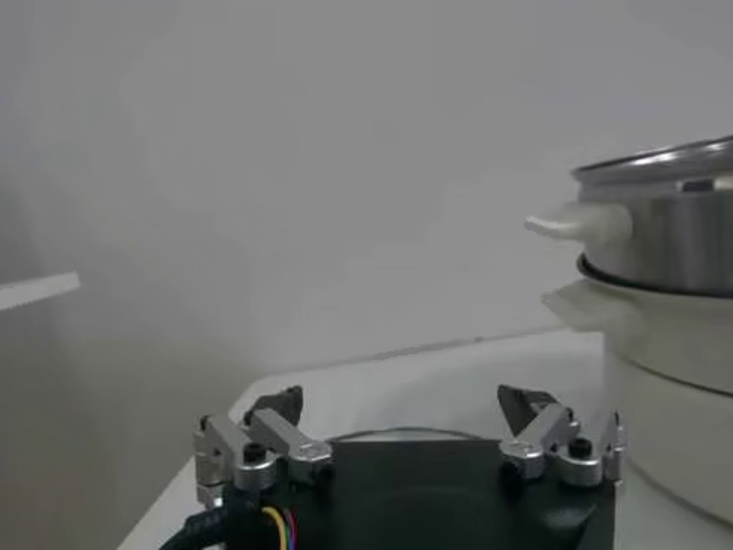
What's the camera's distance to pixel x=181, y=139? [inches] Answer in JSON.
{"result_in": 26.6}
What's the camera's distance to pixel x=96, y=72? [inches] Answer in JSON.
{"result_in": 26.3}
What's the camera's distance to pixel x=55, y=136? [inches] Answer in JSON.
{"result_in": 27.3}
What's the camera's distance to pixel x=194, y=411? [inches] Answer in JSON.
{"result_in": 29.9}
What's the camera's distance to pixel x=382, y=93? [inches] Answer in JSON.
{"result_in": 25.2}
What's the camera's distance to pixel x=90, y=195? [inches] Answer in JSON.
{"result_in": 27.8}
